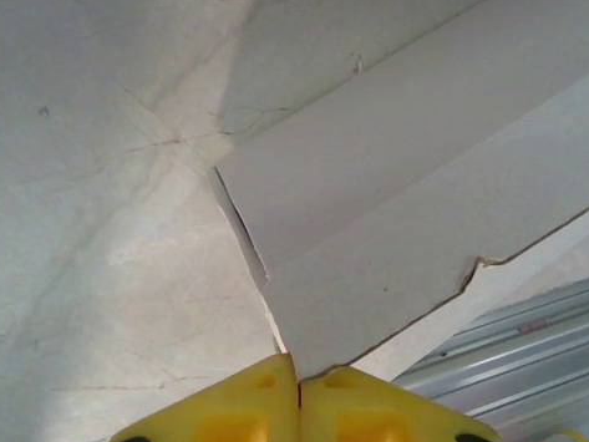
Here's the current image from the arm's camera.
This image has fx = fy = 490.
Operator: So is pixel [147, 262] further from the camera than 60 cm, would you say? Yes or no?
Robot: No
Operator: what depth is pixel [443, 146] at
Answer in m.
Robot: 0.116 m
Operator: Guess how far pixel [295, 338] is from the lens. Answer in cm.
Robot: 9.0 cm
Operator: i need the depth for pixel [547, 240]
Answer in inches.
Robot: 3.7 in
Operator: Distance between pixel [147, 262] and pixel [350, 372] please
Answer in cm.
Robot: 17.2 cm
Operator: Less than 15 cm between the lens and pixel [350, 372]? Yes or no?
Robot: Yes
